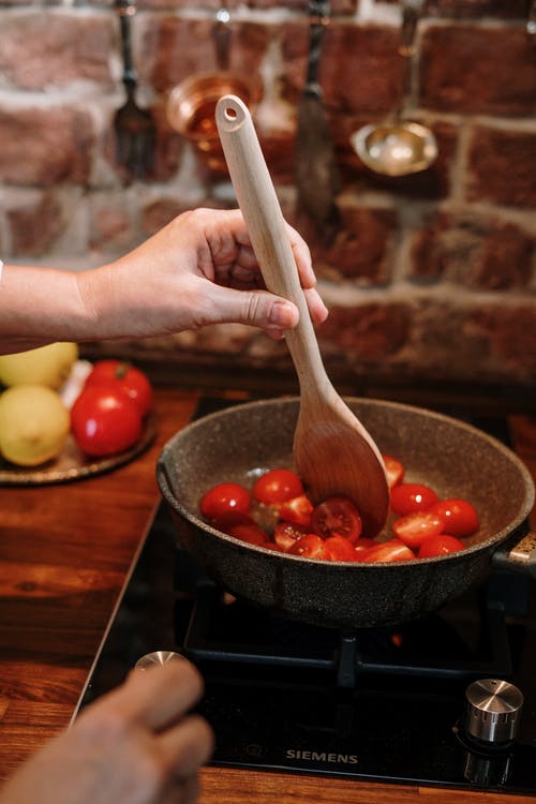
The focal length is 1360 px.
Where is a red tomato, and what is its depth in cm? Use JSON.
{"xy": [105, 420], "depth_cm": 115.2}
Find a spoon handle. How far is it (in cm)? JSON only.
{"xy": [269, 233], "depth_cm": 92.4}
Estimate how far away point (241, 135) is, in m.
0.878
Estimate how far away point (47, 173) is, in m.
1.264
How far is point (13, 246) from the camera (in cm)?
129.7
